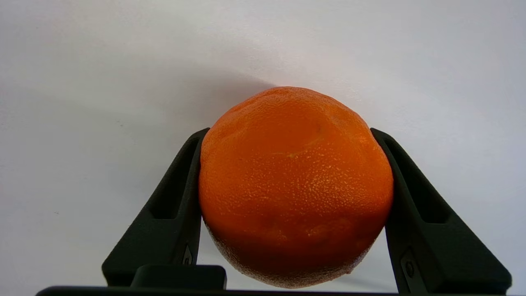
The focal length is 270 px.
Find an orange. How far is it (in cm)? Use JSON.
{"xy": [296, 175], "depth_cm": 7.5}
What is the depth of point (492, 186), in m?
0.199
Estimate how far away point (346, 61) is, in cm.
16.2
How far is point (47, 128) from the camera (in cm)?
14.8
